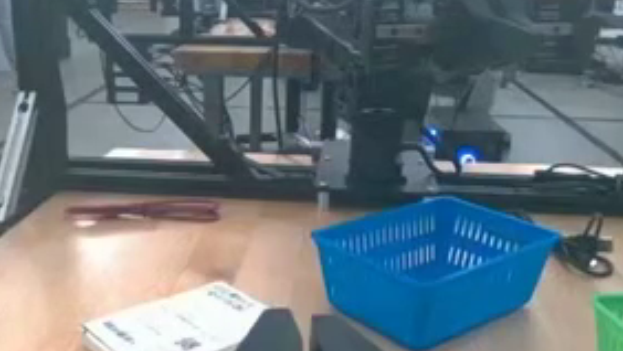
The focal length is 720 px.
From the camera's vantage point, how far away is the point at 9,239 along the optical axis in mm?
641

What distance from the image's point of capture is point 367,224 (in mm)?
555

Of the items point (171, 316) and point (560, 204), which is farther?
point (560, 204)

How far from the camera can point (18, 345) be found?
0.455 meters

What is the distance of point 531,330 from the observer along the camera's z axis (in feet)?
1.660

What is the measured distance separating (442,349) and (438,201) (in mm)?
162

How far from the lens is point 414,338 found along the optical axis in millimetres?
468

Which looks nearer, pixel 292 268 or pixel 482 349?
pixel 482 349

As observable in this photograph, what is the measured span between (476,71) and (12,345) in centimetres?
39.1

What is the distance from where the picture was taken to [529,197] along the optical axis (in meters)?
0.753

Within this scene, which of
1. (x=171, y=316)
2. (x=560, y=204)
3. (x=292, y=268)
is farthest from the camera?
(x=560, y=204)

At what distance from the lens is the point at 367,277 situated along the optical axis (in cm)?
48.4

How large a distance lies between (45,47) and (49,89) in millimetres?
44

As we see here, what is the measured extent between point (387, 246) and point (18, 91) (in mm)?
437

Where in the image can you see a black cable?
(579, 243)

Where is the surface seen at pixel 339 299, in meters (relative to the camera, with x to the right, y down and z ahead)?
(0.019, 0.090, 0.515)

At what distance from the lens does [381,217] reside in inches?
22.23

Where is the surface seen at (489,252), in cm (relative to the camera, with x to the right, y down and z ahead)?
(14.1, 6.3, 58.1)
